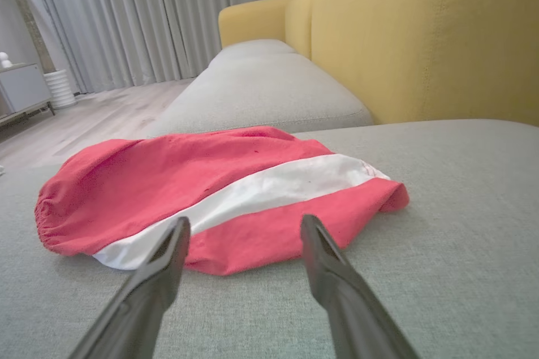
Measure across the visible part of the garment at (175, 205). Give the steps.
True size ≈ 30.0 cm
Opposite edges: (35, 218), (404, 186)
Size in the image = √((404 - 35)² + (218 - 186)²) = 370 px
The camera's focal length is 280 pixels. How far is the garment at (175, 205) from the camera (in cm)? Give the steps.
Depth = focal length · true size / size in the image = 280 · 30.0 / 370 = 22.7 cm
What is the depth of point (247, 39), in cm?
263.6
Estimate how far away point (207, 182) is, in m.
0.228
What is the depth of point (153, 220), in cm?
21.5
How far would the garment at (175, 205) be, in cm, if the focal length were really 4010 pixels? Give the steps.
Depth = focal length · true size / size in the image = 4010 · 30.0 / 370 = 325.1 cm
